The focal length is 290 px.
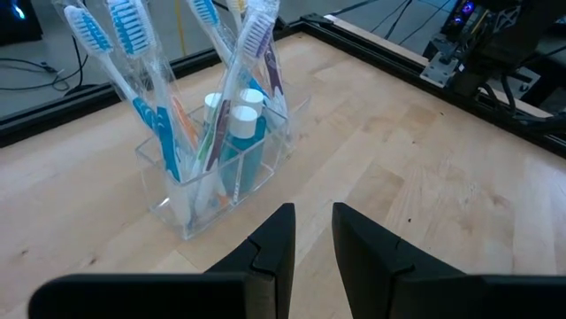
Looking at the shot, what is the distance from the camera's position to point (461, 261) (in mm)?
298

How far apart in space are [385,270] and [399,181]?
1.078 ft

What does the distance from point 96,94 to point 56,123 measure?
0.054 m

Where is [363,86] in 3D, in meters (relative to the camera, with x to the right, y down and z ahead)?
(0.142, -0.139, 0.523)

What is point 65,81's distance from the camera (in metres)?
1.616

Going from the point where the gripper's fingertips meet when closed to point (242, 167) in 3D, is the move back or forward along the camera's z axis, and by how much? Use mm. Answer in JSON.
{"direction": "forward", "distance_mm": 144}

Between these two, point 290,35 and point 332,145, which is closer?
point 332,145

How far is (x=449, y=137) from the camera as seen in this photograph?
463 millimetres

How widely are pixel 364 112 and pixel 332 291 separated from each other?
29.9 cm

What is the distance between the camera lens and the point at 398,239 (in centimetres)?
7.5

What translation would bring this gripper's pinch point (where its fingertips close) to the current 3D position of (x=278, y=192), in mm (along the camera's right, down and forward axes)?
(-18, 14, 205)

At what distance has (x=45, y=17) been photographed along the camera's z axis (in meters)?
2.050

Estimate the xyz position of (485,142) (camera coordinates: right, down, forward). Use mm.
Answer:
(335, -34, 474)

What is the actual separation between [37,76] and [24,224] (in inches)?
74.33

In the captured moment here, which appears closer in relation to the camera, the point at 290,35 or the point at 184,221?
the point at 184,221

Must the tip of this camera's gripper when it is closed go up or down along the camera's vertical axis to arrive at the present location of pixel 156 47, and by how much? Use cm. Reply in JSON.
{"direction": "up", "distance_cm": 8.3}

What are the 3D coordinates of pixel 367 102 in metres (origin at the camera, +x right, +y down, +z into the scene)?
(0.140, -0.102, 0.487)

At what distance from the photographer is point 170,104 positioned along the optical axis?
0.186 m

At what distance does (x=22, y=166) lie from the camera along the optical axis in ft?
0.900

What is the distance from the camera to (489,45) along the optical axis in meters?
0.468

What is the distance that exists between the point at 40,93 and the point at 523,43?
1.997 m

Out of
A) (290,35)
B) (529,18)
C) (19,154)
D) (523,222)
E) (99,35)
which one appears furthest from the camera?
(290,35)

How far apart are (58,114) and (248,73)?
247mm

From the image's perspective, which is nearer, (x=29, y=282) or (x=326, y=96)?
(x=29, y=282)

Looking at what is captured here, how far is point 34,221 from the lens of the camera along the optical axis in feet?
0.789

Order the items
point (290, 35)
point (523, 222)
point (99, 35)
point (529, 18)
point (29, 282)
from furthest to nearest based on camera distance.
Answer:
point (290, 35) → point (529, 18) → point (523, 222) → point (29, 282) → point (99, 35)

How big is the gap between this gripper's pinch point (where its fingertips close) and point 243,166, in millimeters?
153
